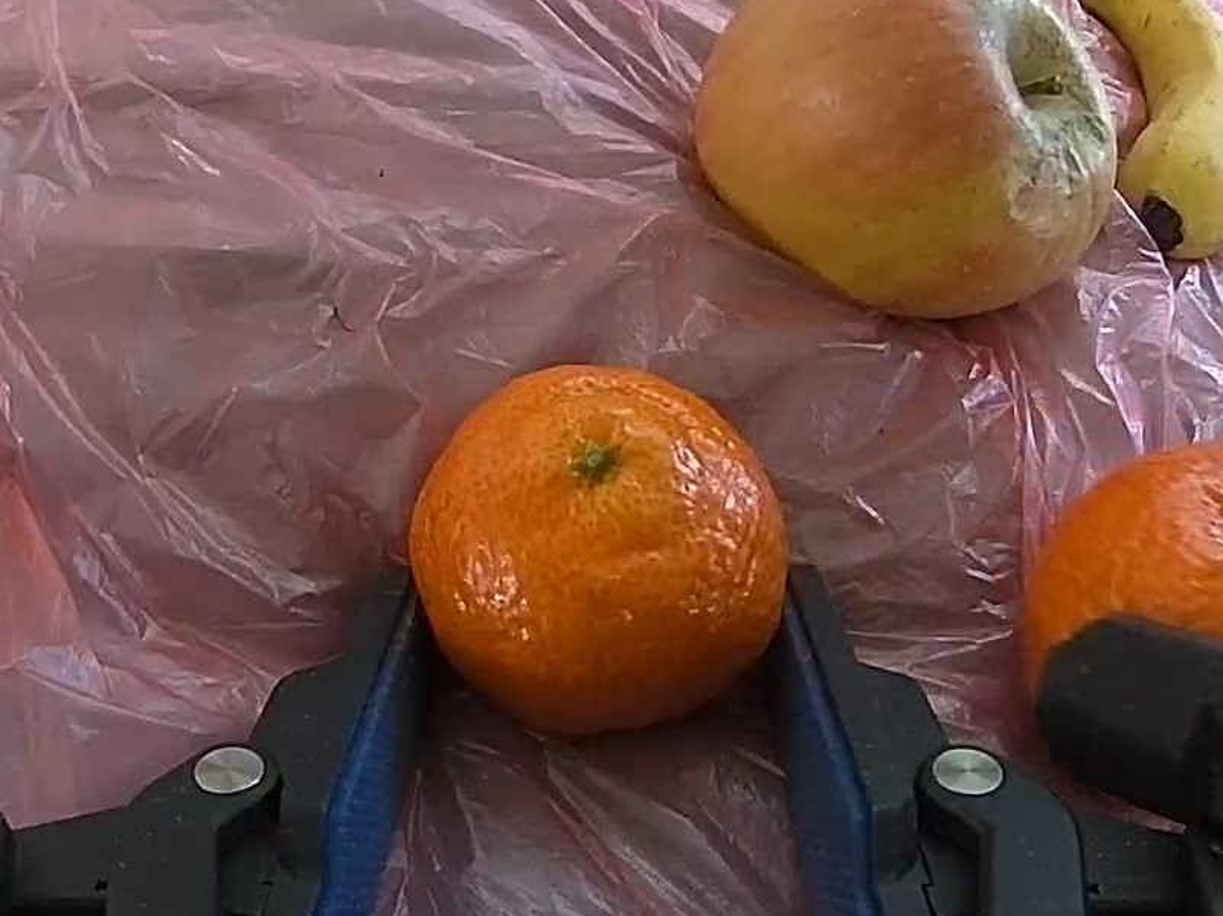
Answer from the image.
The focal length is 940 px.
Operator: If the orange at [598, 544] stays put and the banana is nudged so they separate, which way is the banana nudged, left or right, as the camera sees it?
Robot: right
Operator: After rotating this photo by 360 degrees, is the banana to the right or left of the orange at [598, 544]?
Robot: right
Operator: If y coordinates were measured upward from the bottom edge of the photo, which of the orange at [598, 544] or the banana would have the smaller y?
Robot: the orange
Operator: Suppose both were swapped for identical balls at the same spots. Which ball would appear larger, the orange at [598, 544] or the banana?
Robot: the orange
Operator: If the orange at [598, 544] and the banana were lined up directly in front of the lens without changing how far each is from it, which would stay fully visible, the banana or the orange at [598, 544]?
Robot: the orange
